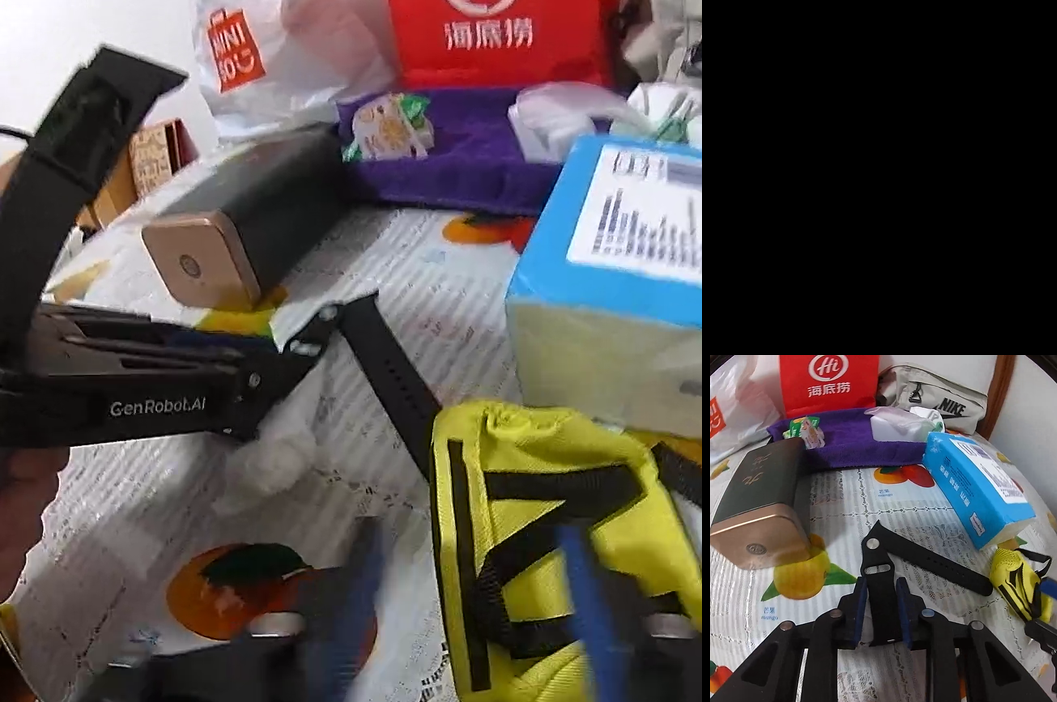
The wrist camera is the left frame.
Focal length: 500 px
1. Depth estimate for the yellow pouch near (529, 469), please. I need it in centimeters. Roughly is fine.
I'd say 14 cm.
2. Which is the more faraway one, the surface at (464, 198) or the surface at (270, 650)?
The surface at (464, 198).
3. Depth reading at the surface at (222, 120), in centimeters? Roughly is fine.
Estimated at 62 cm.
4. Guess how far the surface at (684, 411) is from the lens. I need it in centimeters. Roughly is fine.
About 14 cm from the camera.
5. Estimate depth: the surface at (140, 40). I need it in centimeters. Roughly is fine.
It's about 80 cm away.
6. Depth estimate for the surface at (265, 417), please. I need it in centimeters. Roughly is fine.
It's about 21 cm away.
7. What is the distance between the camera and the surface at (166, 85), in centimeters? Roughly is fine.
The surface at (166, 85) sits about 12 cm away.
